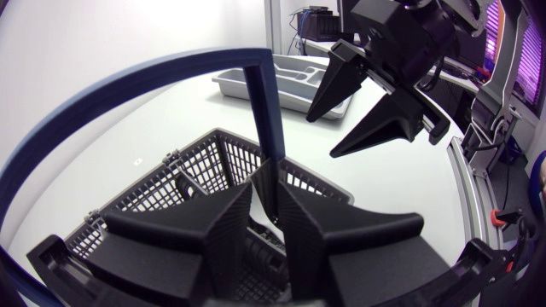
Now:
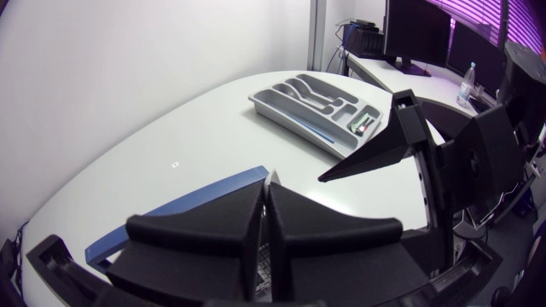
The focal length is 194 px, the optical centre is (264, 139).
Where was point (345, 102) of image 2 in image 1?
[316, 69]
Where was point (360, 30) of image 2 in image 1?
[314, 14]
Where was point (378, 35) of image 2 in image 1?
[333, 17]
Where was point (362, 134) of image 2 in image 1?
hidden
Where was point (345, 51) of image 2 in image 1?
[301, 39]
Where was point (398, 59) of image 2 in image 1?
[356, 37]
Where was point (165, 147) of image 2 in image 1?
[126, 146]
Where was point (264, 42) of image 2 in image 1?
[220, 35]
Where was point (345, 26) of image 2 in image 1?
[298, 14]
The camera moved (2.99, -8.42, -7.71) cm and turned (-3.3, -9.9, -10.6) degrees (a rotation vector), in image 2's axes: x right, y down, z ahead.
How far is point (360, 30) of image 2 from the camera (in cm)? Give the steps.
In image 1: (314, 14)
Lens distortion: too large to triangulate
Depth by eye ≈ 99.6 cm
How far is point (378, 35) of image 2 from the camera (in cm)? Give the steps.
In image 1: (333, 17)
Lens distortion: too large to triangulate
Depth by eye ≈ 99.4 cm
